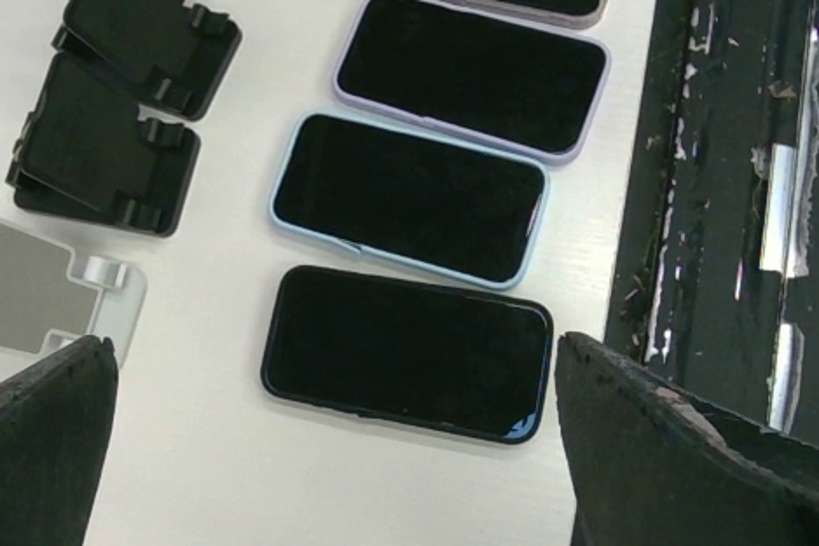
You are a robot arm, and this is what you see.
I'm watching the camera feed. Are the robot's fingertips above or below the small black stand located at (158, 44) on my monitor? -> Below
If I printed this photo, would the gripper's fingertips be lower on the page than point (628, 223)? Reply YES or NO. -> YES
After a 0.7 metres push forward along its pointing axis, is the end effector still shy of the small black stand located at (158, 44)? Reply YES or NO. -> NO
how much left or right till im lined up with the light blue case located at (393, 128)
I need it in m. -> Right by 0.03 metres
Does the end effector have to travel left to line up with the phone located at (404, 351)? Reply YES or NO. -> NO
